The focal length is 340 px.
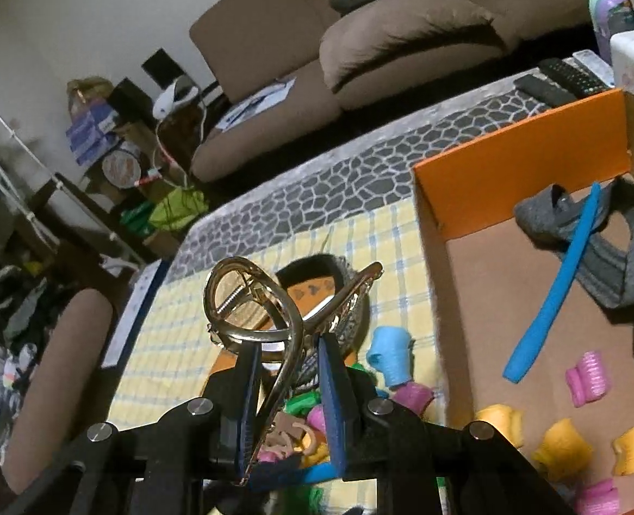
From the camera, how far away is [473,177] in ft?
0.864

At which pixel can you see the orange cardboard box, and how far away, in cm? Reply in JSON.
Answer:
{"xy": [514, 150], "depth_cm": 23.9}

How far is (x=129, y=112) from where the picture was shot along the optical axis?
149.4 cm

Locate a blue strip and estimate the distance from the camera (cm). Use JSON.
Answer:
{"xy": [552, 297], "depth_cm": 20.8}

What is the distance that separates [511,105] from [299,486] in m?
0.535

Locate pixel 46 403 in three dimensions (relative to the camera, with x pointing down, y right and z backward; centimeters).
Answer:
(39.9, -71.2, -61.3)

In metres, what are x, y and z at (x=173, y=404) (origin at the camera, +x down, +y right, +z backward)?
(0.186, -0.177, -0.365)

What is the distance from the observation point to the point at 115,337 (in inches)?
34.06

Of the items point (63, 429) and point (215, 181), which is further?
point (215, 181)

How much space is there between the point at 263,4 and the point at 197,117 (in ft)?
2.073

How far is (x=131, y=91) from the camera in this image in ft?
4.749

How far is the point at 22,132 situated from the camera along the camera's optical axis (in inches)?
49.29

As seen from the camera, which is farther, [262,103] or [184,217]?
[184,217]

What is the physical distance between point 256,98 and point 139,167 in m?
0.742

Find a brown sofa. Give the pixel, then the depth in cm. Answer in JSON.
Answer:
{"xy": [405, 31], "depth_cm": 72.7}

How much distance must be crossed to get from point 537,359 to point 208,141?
122.7 centimetres

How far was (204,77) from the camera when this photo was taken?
1.558 meters

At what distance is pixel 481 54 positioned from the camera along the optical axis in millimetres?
729

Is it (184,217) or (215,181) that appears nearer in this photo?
(215,181)

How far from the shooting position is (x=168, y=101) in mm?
1148
